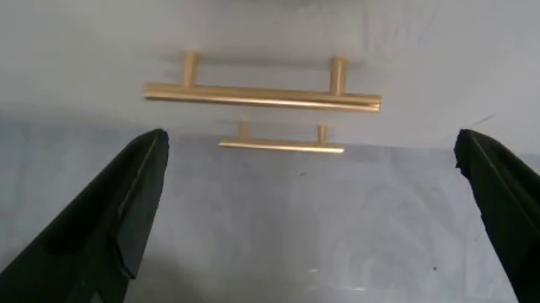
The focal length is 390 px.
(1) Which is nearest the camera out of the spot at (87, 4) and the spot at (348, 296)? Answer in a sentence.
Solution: The spot at (87, 4) is nearer the lens.
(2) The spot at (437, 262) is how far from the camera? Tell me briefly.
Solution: 65.6 cm, roughly.
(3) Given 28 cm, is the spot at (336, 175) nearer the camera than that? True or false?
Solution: False
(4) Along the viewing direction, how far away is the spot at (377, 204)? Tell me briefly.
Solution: Somewhere near 66.9 cm.
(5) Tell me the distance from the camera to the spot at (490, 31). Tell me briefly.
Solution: Depth: 19.7 cm.
